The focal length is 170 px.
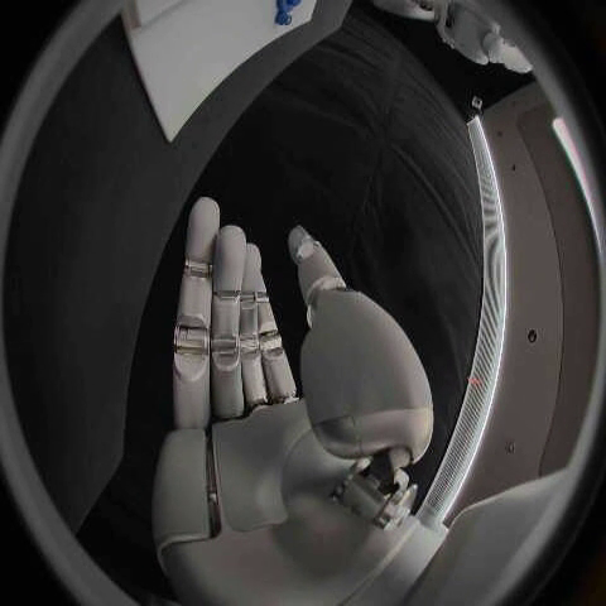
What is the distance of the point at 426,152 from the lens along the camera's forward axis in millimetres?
806

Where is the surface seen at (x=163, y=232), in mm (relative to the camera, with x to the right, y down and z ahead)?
(-196, -81, 192)

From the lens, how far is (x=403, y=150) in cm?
76.4

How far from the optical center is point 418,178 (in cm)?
79.5

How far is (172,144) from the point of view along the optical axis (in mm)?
130

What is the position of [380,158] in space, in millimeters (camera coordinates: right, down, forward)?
(432, -610, 713)

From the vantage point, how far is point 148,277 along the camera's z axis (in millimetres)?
192

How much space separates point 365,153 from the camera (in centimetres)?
67.2

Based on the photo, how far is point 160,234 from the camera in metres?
0.188

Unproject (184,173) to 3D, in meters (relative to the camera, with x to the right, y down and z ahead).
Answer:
(-0.160, -0.145, 0.180)

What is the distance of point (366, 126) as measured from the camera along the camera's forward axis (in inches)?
26.67

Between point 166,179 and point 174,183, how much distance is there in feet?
0.068

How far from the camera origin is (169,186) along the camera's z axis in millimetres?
163

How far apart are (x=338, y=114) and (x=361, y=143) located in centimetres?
16.1
